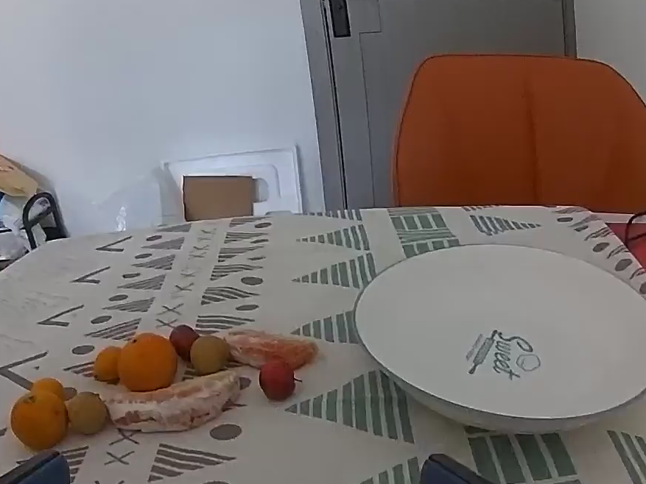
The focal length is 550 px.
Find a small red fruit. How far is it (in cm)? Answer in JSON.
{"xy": [276, 378], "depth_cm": 33.0}
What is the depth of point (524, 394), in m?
0.29
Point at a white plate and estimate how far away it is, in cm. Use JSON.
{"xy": [510, 338], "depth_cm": 34.1}
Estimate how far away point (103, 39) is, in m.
1.62
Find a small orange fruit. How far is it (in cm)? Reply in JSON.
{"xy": [149, 358], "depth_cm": 35.2}
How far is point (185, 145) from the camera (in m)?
1.78
